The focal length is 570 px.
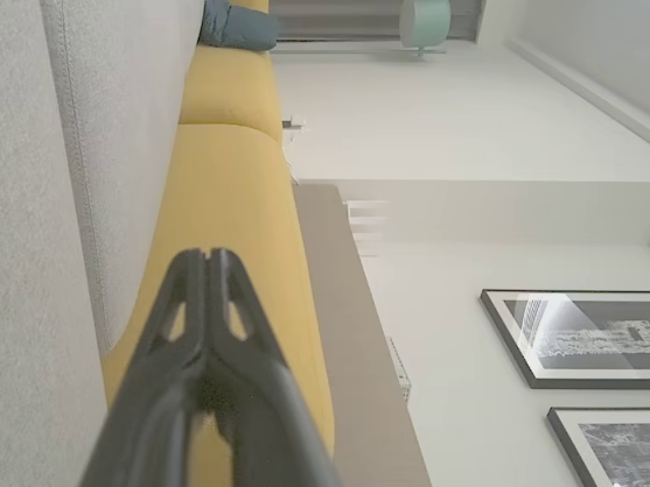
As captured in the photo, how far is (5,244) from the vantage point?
275 mm

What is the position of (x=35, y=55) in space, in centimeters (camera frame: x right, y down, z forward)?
(-18.8, -12.4, 34.0)

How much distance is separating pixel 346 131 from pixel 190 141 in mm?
1106

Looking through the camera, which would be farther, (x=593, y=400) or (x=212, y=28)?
(x=212, y=28)

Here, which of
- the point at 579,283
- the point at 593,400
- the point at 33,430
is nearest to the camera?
the point at 33,430

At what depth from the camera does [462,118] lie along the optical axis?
9.270 feet

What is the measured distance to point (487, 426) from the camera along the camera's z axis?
1660 millimetres

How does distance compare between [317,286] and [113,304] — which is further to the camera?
[317,286]

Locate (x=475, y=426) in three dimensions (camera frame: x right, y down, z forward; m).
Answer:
(0.392, 0.492, 1.661)

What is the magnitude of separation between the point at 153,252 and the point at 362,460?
0.58 metres

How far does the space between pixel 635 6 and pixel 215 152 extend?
249.9cm

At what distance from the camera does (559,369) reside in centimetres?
185.0

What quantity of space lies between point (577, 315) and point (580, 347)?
0.568ft

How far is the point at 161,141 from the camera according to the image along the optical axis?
1.02 meters

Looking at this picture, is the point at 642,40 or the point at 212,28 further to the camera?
the point at 642,40

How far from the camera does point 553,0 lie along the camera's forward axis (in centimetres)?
364.5

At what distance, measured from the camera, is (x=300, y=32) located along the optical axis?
3822 millimetres

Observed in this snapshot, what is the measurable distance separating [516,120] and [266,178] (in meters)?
1.81

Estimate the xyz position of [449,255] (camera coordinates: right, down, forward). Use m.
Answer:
(0.465, 0.044, 2.346)

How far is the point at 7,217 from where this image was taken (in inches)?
10.94

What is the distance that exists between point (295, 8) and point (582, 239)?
229.6 cm

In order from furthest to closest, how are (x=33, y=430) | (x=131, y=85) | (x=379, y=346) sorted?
(x=379, y=346) → (x=131, y=85) → (x=33, y=430)

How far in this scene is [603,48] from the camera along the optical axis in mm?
3244
